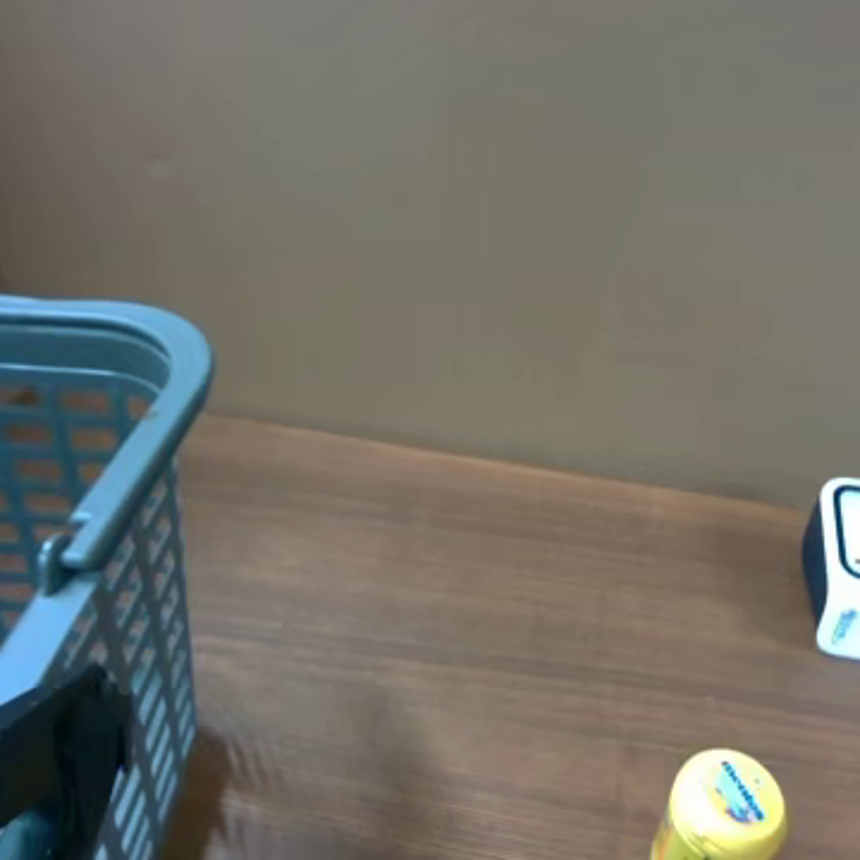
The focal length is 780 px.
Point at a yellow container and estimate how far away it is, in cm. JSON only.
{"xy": [727, 813], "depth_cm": 38.3}
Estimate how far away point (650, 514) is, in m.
0.710
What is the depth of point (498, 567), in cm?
64.2
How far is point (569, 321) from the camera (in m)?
0.676
